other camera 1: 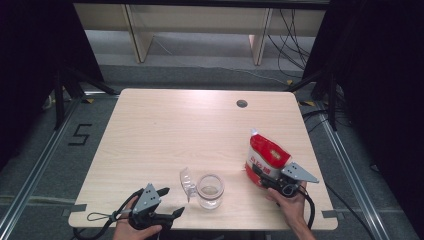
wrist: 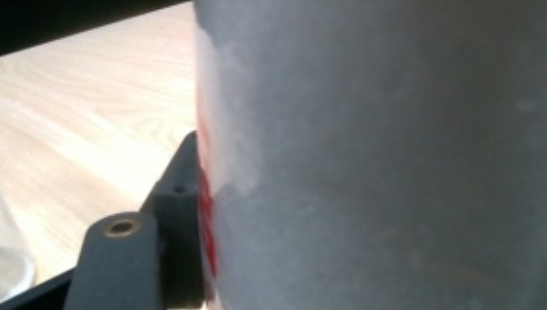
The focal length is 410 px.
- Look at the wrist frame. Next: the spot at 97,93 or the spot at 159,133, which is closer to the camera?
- the spot at 159,133
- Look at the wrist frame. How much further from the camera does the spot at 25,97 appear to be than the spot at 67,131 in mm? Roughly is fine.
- 69mm
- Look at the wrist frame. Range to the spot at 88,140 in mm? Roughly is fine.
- 309mm
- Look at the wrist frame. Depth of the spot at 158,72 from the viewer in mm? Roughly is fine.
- 421mm
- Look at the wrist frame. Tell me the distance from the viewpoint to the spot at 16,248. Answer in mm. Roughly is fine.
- 183mm
